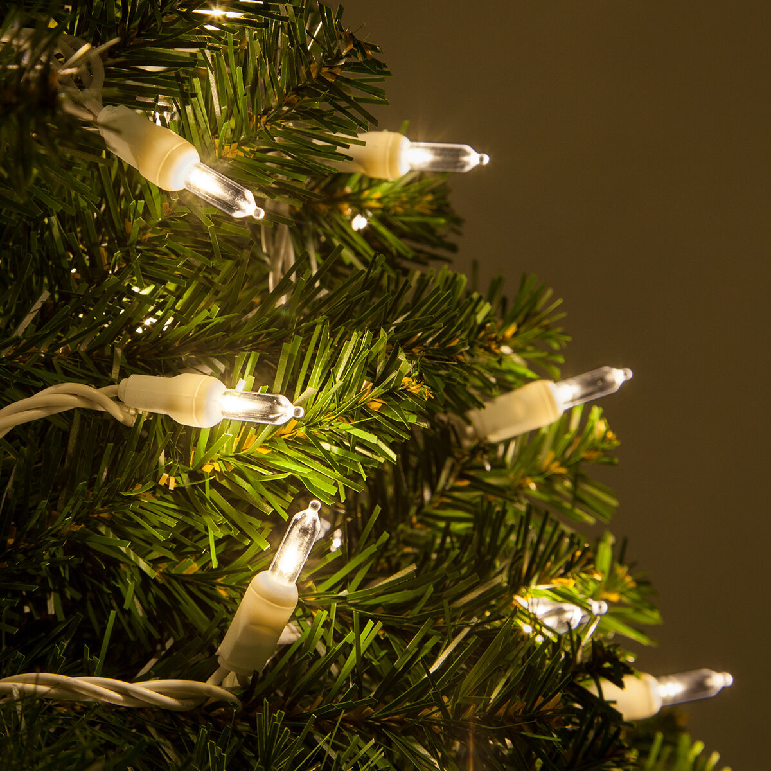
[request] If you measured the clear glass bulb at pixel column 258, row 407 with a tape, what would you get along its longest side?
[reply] 1.7cm
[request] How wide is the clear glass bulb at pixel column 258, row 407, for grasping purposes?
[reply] 0.6cm
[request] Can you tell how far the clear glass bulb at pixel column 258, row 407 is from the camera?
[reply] 22.1cm
